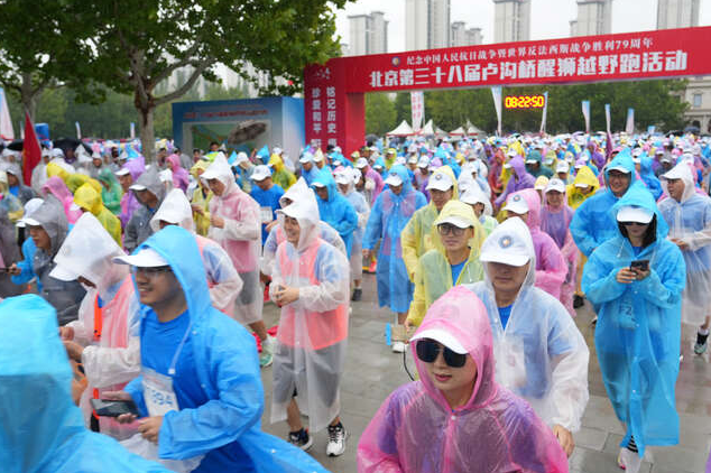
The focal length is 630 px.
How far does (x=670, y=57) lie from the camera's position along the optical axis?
14048mm

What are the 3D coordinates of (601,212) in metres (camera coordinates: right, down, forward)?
(2.42, -0.24, 6.18)

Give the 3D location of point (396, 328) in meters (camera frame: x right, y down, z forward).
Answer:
(0.41, 0.92, 6.26)

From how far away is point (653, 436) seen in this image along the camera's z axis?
3910mm

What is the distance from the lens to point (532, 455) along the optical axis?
221cm

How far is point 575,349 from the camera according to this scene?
3083 mm

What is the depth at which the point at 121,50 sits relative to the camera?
1537 cm

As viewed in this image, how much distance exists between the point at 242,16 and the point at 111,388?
45.0 ft

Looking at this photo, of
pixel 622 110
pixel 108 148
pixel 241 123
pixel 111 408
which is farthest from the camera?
pixel 622 110

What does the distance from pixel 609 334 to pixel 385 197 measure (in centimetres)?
377

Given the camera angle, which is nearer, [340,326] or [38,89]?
[340,326]

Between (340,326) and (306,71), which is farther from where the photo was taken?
(306,71)

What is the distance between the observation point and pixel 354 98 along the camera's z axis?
18.5 m

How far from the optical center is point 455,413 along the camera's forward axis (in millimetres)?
2193

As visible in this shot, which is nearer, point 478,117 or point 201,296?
point 201,296

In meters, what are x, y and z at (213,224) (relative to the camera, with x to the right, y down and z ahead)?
(-1.45, -0.12, 6.42)

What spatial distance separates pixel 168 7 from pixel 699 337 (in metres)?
13.6

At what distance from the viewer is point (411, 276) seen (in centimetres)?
526

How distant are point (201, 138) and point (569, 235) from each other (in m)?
13.9

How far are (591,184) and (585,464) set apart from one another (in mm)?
4994

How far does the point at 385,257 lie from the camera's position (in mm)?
7372

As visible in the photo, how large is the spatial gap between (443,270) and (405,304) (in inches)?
107

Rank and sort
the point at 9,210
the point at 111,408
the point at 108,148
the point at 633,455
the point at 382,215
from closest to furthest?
the point at 111,408, the point at 633,455, the point at 382,215, the point at 9,210, the point at 108,148
